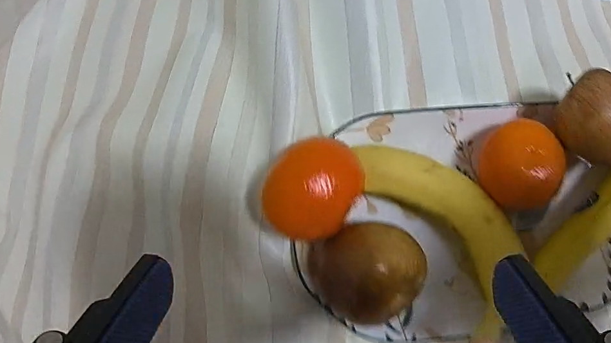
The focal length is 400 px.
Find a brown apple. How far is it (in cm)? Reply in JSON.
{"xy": [370, 268], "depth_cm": 20.2}
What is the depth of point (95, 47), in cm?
28.1
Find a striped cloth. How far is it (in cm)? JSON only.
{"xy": [134, 125], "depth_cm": 24.8}
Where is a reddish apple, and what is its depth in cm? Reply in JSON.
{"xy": [599, 125], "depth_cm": 20.0}
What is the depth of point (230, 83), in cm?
26.7
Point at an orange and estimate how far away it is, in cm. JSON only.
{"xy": [311, 187], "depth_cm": 20.3}
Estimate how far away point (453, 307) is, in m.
0.233
